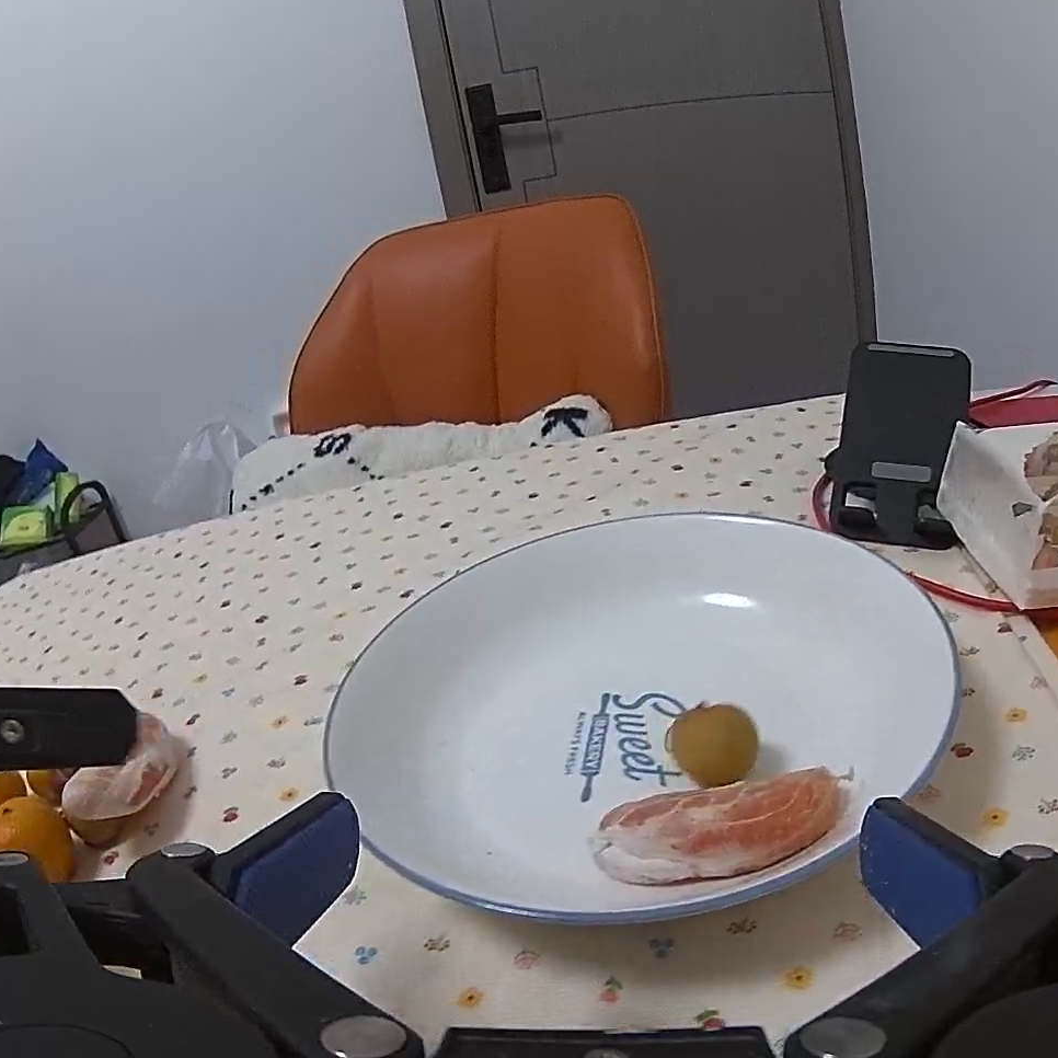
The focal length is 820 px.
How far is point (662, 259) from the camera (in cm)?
161.6
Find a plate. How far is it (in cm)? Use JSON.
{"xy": [512, 706], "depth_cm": 30.6}
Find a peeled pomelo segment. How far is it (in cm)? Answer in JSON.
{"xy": [731, 830], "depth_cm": 20.6}
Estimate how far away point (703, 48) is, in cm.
138.0
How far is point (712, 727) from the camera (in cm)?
24.4
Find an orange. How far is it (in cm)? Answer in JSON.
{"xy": [24, 825], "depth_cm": 24.2}
